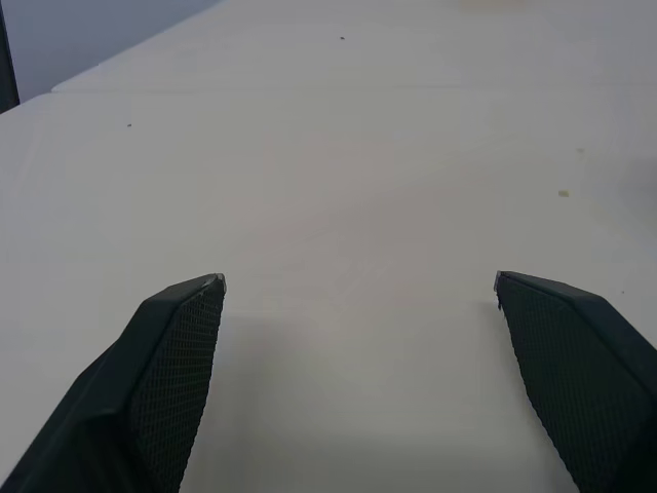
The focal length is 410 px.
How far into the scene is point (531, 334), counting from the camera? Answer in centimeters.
Relative to the camera, point (531, 334) sits at a depth of 8.7 cm.

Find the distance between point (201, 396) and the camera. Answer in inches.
From the viewpoint of this photo, point (201, 396) is 3.3 in away.

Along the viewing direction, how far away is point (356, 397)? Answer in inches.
The estimated depth of point (356, 397) from the camera is 4.4 in.

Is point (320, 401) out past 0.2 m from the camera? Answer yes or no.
no

